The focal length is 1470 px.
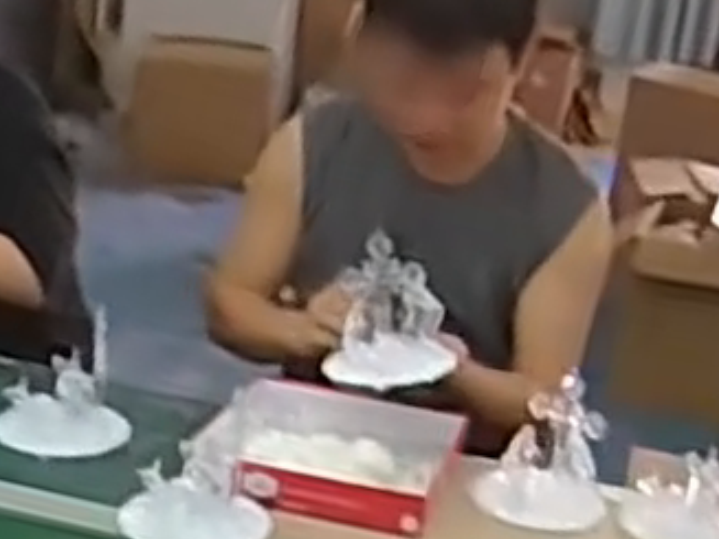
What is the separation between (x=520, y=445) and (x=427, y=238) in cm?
38.1

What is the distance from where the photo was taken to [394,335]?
1489mm

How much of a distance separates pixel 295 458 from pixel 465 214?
1.467 ft

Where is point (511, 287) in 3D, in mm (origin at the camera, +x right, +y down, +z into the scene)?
(183, 22, 1774)

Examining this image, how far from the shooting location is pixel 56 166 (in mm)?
1787

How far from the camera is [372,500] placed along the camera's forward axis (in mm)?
1354

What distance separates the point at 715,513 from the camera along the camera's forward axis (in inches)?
53.63

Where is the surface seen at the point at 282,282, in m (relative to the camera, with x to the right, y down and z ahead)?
(-0.096, 0.017, 1.840)

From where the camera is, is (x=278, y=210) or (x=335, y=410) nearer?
(x=335, y=410)

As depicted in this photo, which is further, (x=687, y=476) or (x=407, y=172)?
(x=407, y=172)

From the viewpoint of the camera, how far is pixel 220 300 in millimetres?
1777

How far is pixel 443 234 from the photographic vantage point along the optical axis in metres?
1.774

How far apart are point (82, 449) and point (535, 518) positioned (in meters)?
0.449

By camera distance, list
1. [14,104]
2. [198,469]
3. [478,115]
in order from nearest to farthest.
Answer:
[198,469] → [478,115] → [14,104]

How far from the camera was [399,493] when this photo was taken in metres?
1.352

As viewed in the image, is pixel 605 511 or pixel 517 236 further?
pixel 517 236

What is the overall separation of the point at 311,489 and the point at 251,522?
99 millimetres

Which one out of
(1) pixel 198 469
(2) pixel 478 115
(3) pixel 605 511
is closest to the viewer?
(1) pixel 198 469

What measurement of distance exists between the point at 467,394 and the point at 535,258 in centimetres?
29.4

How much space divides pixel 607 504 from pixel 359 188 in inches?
22.40

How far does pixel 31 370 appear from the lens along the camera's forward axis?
4.879 ft

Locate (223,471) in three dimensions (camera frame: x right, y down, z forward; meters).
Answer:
(-0.120, 0.178, 1.281)

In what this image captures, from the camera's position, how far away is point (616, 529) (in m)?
1.393
